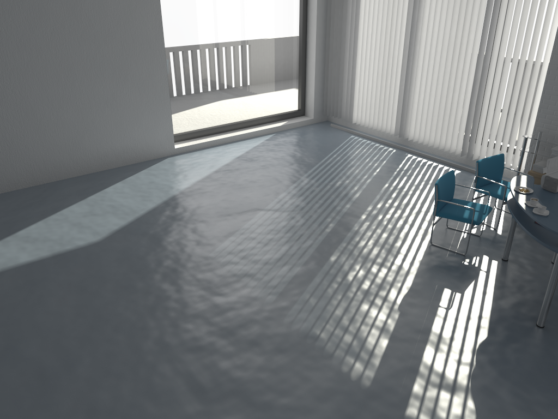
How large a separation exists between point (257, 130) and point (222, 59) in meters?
1.38

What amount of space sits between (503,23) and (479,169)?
7.43 feet

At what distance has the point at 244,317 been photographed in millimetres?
4165

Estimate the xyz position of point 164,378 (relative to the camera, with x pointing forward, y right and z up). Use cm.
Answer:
(353, -84, -124)

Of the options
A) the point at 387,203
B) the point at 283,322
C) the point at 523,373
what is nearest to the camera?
the point at 523,373

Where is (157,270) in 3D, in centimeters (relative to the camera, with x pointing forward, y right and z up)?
(483, -121, -61)

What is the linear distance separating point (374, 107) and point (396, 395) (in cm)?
599

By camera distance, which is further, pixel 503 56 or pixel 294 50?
pixel 294 50

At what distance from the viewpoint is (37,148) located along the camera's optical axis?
21.7 ft

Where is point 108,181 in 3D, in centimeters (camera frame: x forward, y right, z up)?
(689, -243, 39)

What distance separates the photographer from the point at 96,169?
722 cm

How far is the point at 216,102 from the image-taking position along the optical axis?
8.46 m

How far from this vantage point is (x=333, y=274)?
475cm

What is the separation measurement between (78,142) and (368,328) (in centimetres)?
503

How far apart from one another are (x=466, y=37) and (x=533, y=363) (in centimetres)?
488

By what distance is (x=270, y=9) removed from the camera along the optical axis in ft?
27.8

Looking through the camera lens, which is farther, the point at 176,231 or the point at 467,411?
the point at 176,231

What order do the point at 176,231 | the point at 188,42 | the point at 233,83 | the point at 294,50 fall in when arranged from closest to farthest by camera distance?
1. the point at 176,231
2. the point at 188,42
3. the point at 233,83
4. the point at 294,50

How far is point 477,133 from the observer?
7.02 metres

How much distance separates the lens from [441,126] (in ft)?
25.0

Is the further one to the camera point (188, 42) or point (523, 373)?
point (188, 42)

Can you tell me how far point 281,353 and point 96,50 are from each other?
16.6 ft

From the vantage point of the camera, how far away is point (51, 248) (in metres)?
5.22
